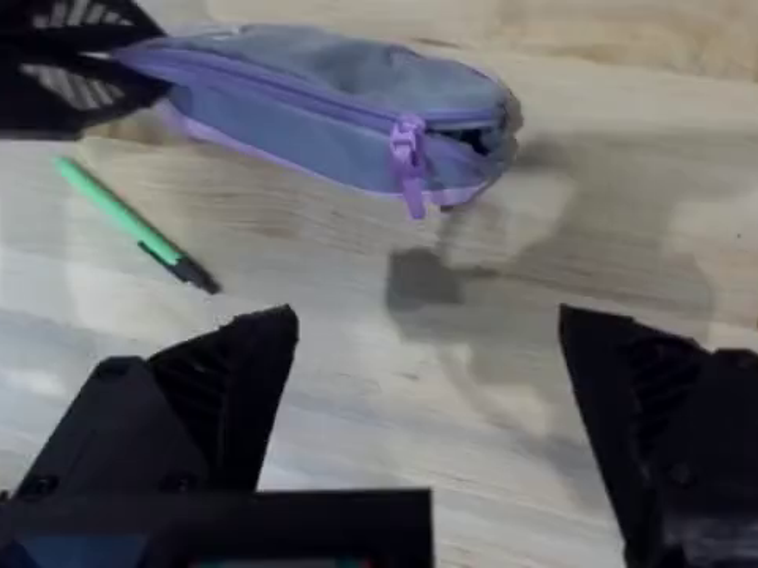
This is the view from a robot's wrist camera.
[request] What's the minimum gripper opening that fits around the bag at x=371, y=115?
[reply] 7.3 cm.
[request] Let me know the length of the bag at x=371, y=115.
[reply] 19.4 cm.
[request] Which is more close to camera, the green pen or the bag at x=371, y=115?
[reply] The bag.
